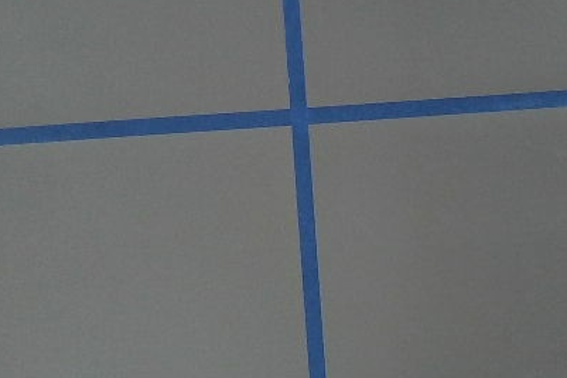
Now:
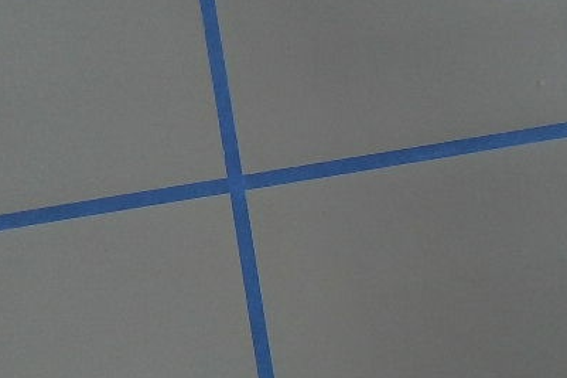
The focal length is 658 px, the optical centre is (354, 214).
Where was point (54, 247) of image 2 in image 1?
[97, 166]
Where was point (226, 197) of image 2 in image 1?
[287, 130]
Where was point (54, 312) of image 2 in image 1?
[92, 236]
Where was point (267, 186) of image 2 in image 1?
[333, 122]
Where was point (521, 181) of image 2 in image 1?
out of view
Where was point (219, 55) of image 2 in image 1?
out of view
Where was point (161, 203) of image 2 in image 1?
[217, 129]
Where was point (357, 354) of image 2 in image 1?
[412, 312]
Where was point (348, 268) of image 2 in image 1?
[412, 219]
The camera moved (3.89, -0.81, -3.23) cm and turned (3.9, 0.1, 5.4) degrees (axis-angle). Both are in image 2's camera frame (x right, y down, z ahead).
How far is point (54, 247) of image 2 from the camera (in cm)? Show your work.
In image 1: (97, 166)
Lens distortion: small
With the camera's turn undone = (97, 166) rotated by (-3.9, -0.1, -5.4) degrees = (95, 235)
Disparity in x = 95 - 54 = 41 px
Pixels from centre = 95 - 354 = -259 px
Depth = (focal length × move right - pixels from centre × move ahead) / disparity = (658 × 3.89 - (-259) × (-3.23)) / 41 = (2559.62 - 836.57) / 41 = 1723.05 / 41 = 42.0 cm
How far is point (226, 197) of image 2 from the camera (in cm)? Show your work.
In image 1: (287, 130)
Lens distortion: small
With the camera's turn undone = (287, 130) rotated by (-3.9, -0.1, -5.4) degrees = (281, 182)
Disparity in x = 281 - 226 = 55 px
Pixels from centre = 281 - 354 = -73 px
Depth = (focal length × move right - pixels from centre × move ahead) / disparity = (658 × 3.89 - (-73) × (-3.23)) / 55 = (2559.62 - 235.79) / 55 = 2323.83 / 55 = 42.3 cm
